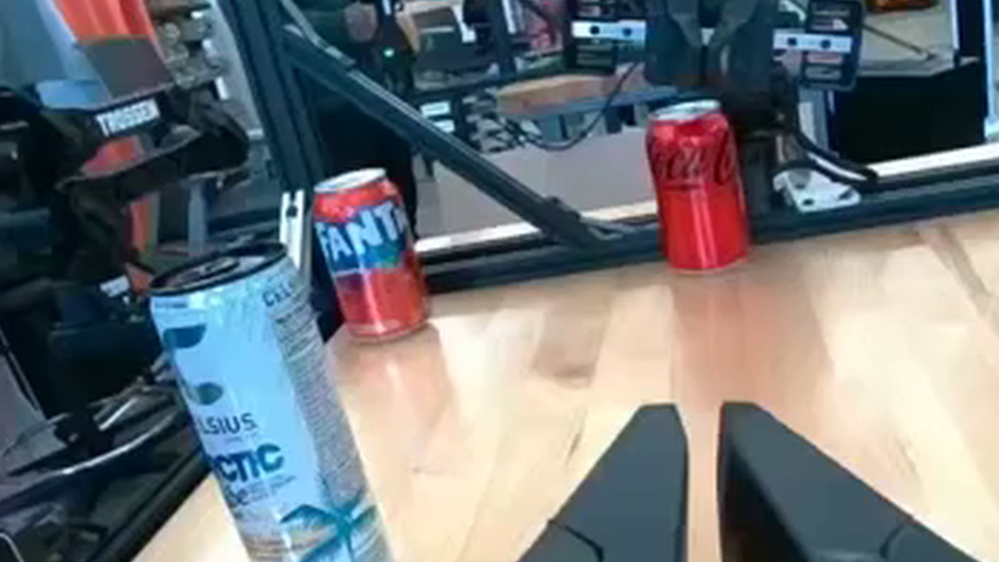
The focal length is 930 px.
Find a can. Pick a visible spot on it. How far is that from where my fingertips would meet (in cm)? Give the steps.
Where the fingertips would meet: at (697, 462), depth ~ 10.9 cm
Can: at (226, 306), depth ~ 34.0 cm
Forward = object depth - fingertip depth = 34.0 - 10.9 = 23.1 cm
Right of the fingertips ~ -15.1 cm
Down from the fingertips ~ -1.8 cm
Straight-line distance = sqrt(forward**2 + right**2 + down**2) = sqrt(23.1**2 + (-15.1)**2 + (-1.8)**2) = 27.7 cm
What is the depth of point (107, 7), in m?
2.768
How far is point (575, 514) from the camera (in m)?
0.077
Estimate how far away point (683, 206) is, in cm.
68.8
